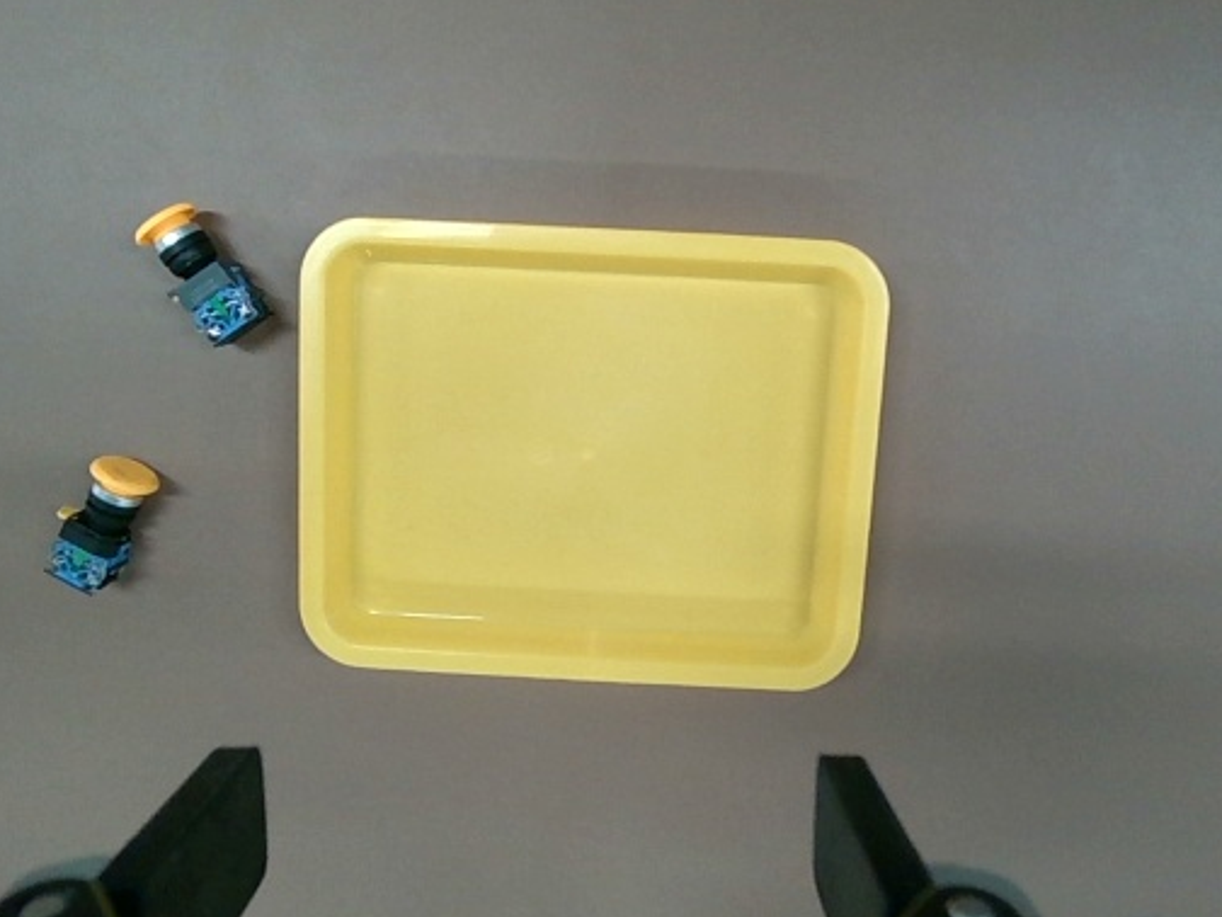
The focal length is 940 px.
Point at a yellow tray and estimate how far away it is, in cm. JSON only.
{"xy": [592, 454], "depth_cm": 56.9}
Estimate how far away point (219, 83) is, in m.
0.544
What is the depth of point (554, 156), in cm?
54.6
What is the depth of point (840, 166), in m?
0.543
